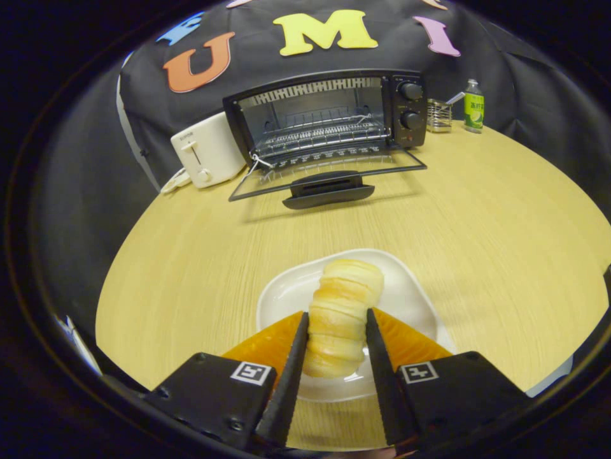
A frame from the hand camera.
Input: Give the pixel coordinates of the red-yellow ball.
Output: no red-yellow ball visible
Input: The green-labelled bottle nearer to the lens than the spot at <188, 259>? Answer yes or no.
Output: no
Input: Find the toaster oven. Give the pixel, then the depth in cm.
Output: <321, 115>, 44 cm
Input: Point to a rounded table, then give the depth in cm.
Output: <487, 210>, 17 cm
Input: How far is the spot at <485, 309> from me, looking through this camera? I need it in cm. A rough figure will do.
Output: 10
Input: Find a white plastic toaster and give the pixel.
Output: <206, 149>
